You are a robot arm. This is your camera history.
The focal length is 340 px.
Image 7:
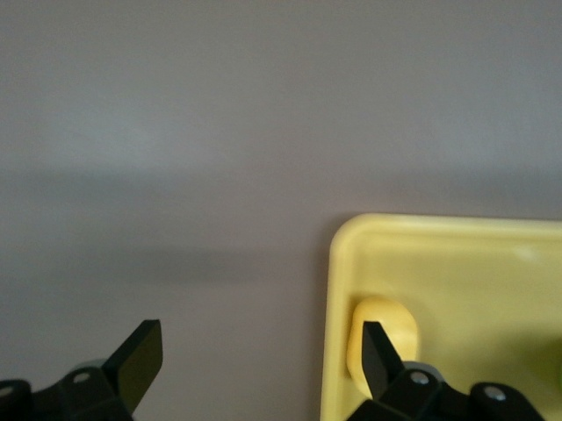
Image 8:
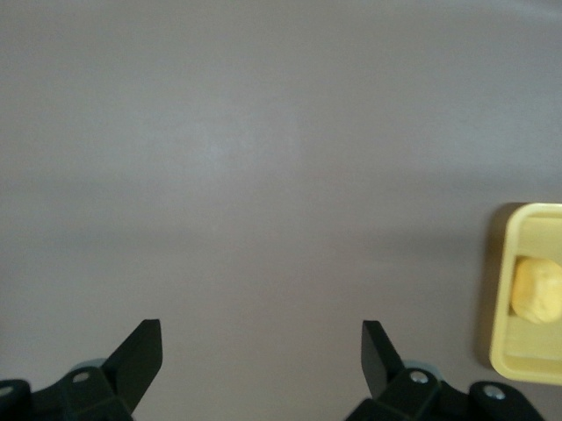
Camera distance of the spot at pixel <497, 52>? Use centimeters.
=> 45.6 centimeters
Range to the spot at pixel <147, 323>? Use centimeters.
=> 14.6 centimeters
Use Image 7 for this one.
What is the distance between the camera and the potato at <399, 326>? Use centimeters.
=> 29.4 centimeters
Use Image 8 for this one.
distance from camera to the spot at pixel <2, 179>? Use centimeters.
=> 62.0 centimeters
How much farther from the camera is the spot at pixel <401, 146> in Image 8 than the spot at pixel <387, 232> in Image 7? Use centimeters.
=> 17.5 centimeters
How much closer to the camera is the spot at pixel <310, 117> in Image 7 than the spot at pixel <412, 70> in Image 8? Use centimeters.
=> 16.8 centimeters
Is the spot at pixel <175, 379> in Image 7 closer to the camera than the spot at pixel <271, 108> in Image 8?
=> yes
